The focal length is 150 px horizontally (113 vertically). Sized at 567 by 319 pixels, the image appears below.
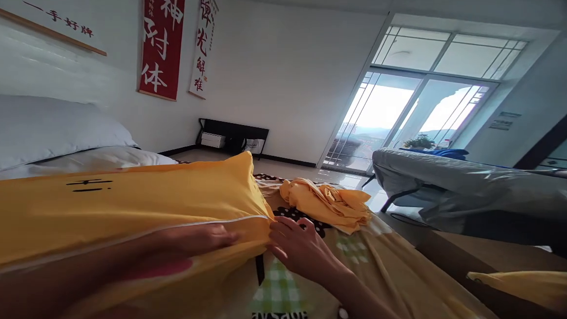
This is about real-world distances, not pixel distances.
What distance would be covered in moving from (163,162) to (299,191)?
0.790 metres

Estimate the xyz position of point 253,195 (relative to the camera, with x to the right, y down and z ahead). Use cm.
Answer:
(-8.0, 12.6, 39.0)

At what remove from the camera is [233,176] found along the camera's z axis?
40.1cm

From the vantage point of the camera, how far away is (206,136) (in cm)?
238.8

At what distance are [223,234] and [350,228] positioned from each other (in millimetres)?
563

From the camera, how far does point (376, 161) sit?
1767mm

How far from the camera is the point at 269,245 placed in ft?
0.955

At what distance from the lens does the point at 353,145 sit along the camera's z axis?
3297 millimetres

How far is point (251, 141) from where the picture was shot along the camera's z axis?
248.1 centimetres

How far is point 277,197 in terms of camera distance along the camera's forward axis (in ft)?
2.538

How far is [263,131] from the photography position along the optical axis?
2488 mm

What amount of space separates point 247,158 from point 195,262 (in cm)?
35.8

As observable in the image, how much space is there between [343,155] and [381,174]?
65.43 inches

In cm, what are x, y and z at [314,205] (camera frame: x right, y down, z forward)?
(11.9, 25.1, 67.6)

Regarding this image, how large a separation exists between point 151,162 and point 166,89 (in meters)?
1.314

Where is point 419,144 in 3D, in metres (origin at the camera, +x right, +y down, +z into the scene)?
(1.524, -0.238, 2.122)

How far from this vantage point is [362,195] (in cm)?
77.1
